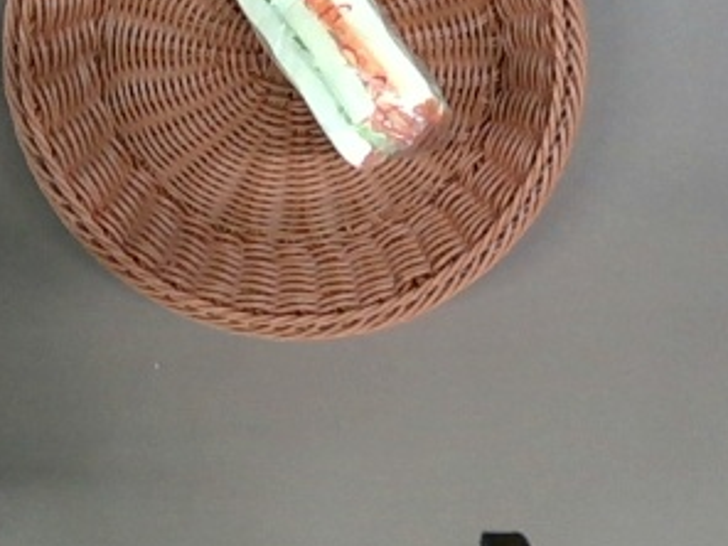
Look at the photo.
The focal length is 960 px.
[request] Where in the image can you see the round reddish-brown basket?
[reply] (116, 143)
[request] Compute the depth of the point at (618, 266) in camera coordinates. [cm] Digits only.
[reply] 57.0
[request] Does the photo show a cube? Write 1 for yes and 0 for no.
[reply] 0
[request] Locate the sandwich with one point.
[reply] (333, 25)
